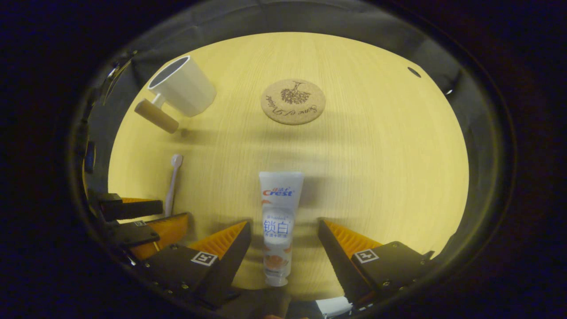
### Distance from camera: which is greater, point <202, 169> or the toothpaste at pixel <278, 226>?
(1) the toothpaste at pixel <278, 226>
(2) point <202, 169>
(2) point <202, 169>

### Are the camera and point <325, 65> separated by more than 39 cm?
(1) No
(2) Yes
(1) No

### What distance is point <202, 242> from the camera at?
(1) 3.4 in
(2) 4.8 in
(1) 3.4 in

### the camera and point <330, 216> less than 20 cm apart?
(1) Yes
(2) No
(1) Yes

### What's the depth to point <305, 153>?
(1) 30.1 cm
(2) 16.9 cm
(2) 16.9 cm

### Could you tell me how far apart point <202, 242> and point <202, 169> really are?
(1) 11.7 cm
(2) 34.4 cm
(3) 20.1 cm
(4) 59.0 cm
(1) 11.7 cm

